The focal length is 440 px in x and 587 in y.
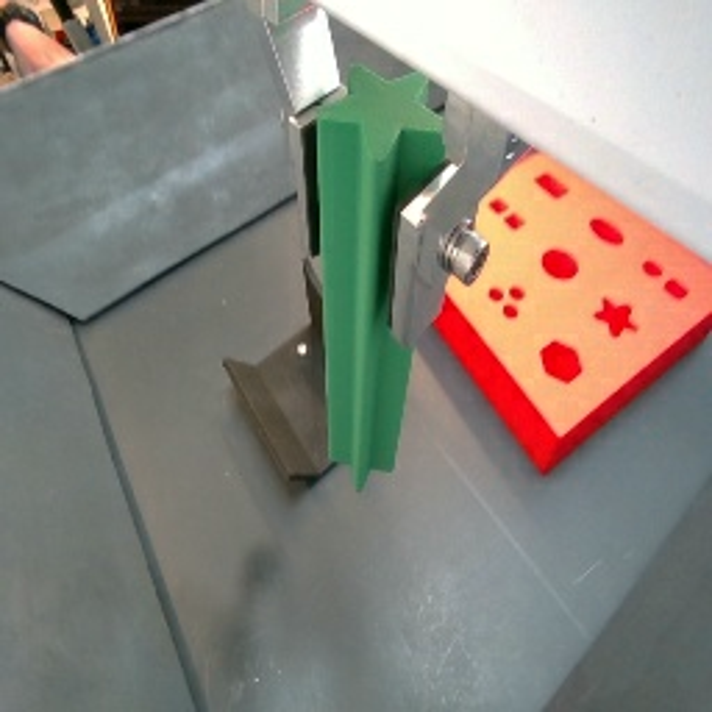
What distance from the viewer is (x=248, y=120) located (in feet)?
1.876

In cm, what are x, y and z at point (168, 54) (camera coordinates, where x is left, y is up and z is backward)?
(22.5, 28.4, -53.9)

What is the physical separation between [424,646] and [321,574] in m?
0.089

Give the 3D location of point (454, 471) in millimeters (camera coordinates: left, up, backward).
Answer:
(-96, -78, -388)

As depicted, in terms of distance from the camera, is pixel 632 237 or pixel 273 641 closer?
pixel 273 641

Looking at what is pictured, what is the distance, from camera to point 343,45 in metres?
0.619

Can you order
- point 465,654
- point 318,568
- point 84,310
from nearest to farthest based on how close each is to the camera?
point 465,654 → point 318,568 → point 84,310

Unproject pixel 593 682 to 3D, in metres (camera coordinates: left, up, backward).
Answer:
(-0.164, -0.164, -0.287)

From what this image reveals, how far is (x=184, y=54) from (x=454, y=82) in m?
0.578

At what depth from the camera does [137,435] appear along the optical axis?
0.427 meters

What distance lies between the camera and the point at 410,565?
351mm

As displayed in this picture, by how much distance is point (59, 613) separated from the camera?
29.2cm

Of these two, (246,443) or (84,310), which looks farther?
(84,310)

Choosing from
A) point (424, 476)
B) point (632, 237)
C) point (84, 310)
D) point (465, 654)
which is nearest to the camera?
point (465, 654)

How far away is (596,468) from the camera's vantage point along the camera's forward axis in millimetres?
380

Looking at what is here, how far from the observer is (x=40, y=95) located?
0.492 meters

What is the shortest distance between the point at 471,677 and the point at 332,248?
279 millimetres

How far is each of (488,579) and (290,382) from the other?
22.4cm

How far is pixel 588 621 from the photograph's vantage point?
322 millimetres

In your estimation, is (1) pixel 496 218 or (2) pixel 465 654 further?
(1) pixel 496 218

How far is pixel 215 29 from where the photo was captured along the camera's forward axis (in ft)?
1.833

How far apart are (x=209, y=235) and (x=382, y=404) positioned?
1.417 feet

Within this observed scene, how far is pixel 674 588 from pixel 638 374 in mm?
130
